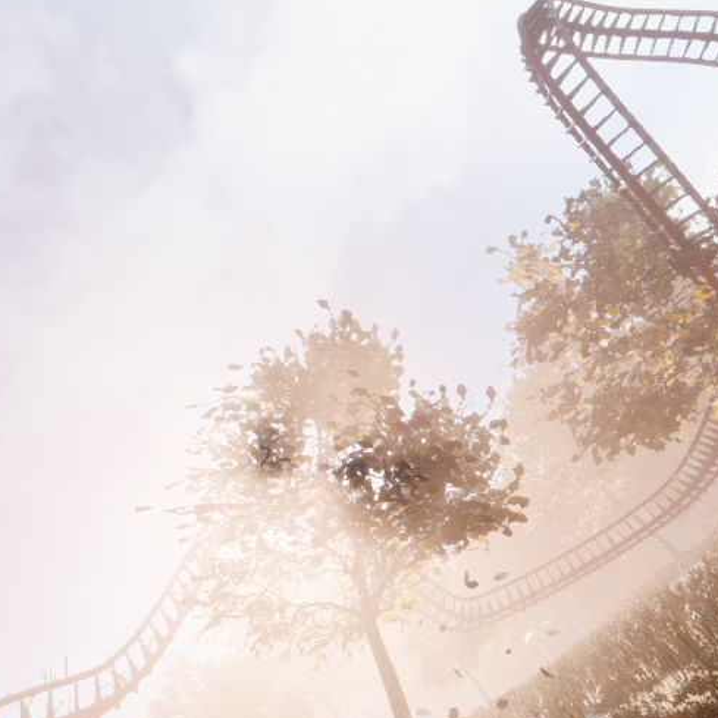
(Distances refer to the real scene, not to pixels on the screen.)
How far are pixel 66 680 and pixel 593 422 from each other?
28310 mm

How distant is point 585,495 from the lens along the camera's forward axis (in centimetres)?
6082

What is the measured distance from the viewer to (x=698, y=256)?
20052 millimetres

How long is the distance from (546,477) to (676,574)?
1426 cm

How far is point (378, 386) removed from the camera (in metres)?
18.2

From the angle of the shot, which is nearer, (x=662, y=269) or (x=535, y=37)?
(x=535, y=37)

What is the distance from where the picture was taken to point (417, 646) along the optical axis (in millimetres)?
42911

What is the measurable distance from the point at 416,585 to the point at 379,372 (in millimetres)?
8408

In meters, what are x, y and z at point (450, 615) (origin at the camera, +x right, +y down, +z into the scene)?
(6.31, 17.75, 32.17)

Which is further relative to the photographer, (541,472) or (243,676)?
(541,472)

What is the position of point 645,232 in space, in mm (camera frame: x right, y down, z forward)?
(14584, -6384, 23867)

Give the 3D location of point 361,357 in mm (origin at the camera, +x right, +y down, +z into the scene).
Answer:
(132, -29, 17954)

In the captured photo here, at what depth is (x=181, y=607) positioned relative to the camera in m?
24.4

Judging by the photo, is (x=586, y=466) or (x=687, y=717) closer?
(x=687, y=717)

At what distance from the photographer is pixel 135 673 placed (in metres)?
21.2

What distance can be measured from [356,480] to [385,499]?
1.14 meters

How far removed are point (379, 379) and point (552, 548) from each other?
74369 millimetres

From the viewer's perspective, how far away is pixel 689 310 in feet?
69.1

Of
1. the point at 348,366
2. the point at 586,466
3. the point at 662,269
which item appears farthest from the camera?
the point at 586,466

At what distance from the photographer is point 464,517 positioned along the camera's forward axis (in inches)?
567

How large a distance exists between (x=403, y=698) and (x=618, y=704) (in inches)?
265

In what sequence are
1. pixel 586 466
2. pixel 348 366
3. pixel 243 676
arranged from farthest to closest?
pixel 586 466
pixel 243 676
pixel 348 366

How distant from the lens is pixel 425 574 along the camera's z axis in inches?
729
